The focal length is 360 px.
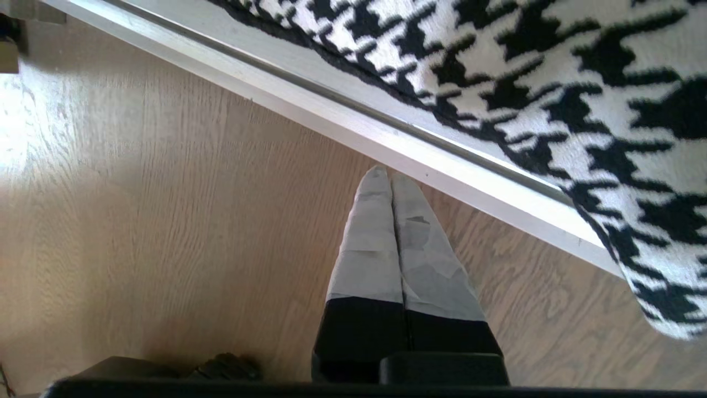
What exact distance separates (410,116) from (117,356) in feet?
2.333

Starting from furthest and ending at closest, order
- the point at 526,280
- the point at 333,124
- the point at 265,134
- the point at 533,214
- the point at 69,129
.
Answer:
the point at 69,129 > the point at 265,134 > the point at 526,280 > the point at 333,124 > the point at 533,214

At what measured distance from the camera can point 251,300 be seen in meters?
0.457

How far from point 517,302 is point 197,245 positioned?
0.389 m

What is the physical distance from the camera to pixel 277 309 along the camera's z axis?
0.443 m

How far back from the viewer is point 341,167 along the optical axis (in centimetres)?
35.2

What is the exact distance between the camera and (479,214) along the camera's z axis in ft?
1.016

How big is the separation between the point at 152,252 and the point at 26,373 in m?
0.702

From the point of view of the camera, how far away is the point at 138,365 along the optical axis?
0.566 metres

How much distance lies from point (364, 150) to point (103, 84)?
40.7cm

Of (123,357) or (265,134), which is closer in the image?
(265,134)

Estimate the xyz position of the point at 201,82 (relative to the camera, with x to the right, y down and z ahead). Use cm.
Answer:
(-17.3, -13.1, 39.5)

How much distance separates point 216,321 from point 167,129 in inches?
10.56

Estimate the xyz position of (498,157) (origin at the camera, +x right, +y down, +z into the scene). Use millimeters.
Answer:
(91, -27, 226)

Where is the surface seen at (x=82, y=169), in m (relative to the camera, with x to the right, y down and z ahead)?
(-0.412, -0.045, 0.530)

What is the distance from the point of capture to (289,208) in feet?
1.286

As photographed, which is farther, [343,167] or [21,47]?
[21,47]

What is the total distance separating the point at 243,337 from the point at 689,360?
18.36 inches

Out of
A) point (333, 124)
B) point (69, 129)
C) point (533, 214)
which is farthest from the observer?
point (69, 129)

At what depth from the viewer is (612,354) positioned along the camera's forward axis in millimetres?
295

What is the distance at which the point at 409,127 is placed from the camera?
0.791 ft

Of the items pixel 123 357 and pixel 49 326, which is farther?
pixel 49 326

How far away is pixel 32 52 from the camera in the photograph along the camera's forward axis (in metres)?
0.501
